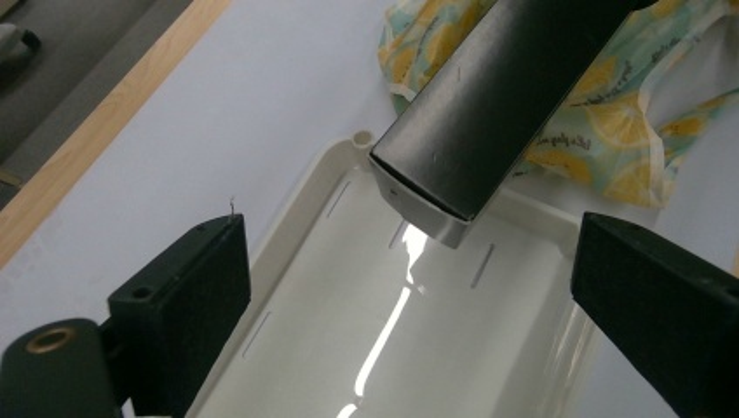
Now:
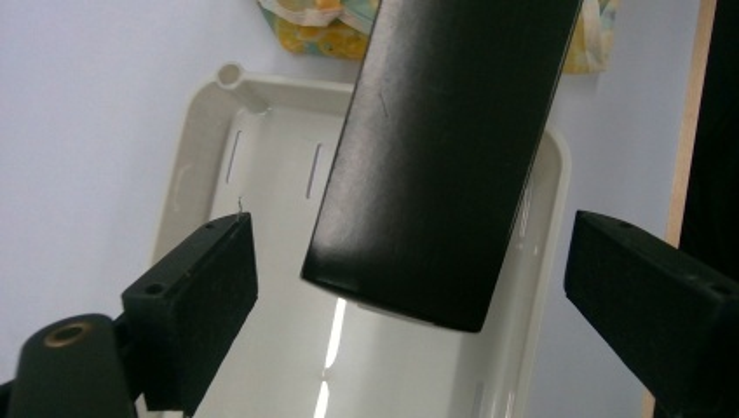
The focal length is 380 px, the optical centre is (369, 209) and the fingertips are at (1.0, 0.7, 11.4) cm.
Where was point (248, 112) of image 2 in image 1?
[360, 169]
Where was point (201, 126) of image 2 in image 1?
[326, 169]
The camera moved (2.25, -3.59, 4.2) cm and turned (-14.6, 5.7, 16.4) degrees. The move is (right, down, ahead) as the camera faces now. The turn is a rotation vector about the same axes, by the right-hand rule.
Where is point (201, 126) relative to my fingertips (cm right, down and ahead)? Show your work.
Match in image 1: (326, 169)
Lens distortion: small
With the camera's turn undone = (326, 169) rotated by (14.6, -5.7, -16.4) degrees = (259, 87)
Disparity in x = 259 − 201 = 58 px
Pixels from centre = 259 − 369 = -110 px
Depth = (focal length × move right − pixels from centre × move ahead) / disparity = (380 × 2.25 − (-110) × 4.2) / 58 = (855 − (-462)) / 58 = 1317 / 58 = 22.7 cm
Right of the camera = (x − centre x) × depth / focal length = (201 − 369) × 22.7 / 380 = -10.0 cm
Down from the camera = (y − centre y) × depth / focal length = (126 − 209) × 22.7 / 380 = -5.0 cm
From the fingertips = (right, down, depth) − fingertips = (-10.0, -5.0, 22.7) − (1.0, 0.7, 11.4) = (-11.0, -5.7, 11.3) cm
Is that point where the fingertips would close? no
